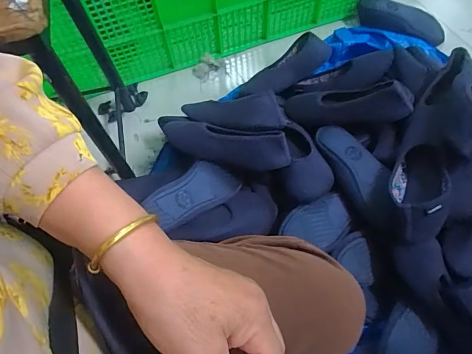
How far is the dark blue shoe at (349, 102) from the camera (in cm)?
78.8
